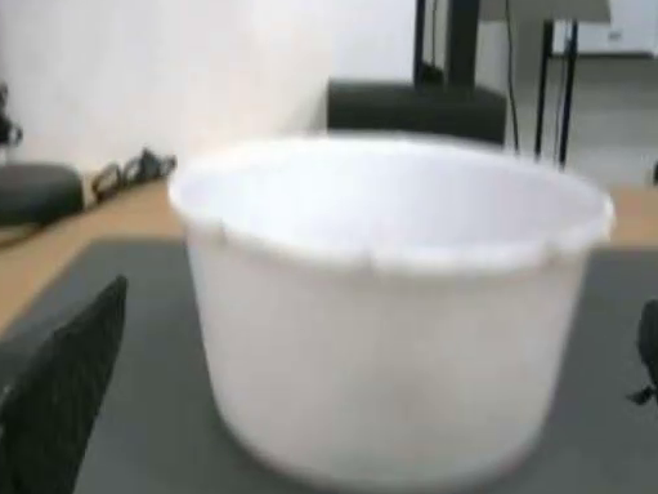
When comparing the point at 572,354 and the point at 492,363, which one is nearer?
the point at 492,363

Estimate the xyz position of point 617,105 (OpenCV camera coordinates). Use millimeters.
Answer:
(1390, -508, 3031)

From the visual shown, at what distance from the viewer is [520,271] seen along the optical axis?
269mm

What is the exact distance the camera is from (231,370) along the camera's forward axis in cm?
30.1

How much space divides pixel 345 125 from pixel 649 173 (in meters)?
2.863

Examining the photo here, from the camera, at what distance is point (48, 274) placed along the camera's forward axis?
1.791ft

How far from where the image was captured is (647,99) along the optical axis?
302.7cm

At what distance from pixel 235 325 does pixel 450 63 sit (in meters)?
0.754

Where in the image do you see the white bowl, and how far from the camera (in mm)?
[389, 311], 260 mm

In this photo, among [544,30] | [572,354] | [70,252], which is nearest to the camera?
[572,354]

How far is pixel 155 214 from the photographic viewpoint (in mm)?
705

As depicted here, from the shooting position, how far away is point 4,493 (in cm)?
8.2

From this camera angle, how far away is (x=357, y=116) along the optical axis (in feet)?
2.332

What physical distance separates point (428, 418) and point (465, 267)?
2.31 inches

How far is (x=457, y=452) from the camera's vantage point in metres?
0.291

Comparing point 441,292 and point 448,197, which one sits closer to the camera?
point 441,292

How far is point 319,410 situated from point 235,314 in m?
0.051

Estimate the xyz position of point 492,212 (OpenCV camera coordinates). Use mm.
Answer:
(104, -16, 398)
